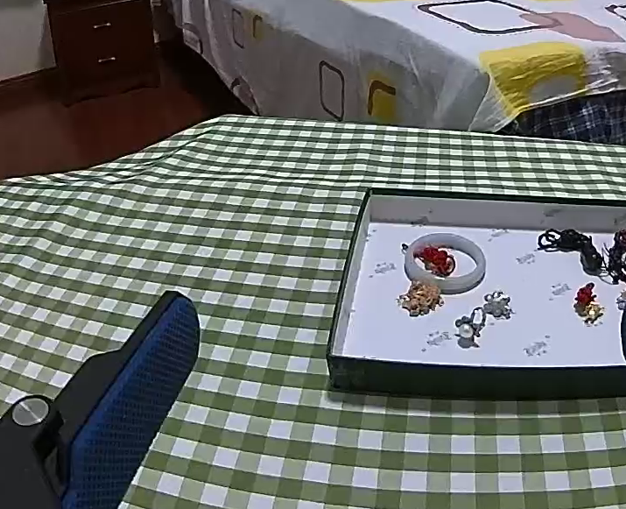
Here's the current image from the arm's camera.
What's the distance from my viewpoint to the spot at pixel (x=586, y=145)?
Estimated at 656 millimetres.
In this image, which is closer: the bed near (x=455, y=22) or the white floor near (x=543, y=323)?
The white floor is closer to the camera.
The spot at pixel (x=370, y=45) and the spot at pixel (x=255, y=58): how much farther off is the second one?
My estimate is 507 millimetres.
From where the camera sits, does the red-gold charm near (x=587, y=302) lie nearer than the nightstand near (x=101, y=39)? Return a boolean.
true
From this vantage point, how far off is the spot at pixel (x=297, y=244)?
504 millimetres, roughly.
